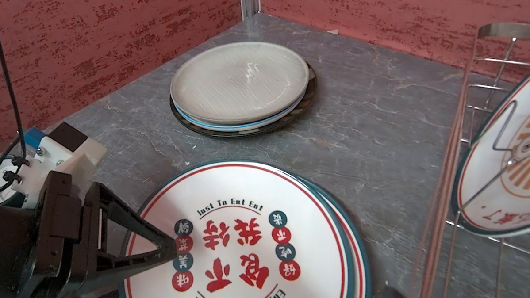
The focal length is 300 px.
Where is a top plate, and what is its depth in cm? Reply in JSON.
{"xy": [237, 82], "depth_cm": 46.7}
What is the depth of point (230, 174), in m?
0.327
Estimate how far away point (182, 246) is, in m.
0.284
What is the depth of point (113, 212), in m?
0.216
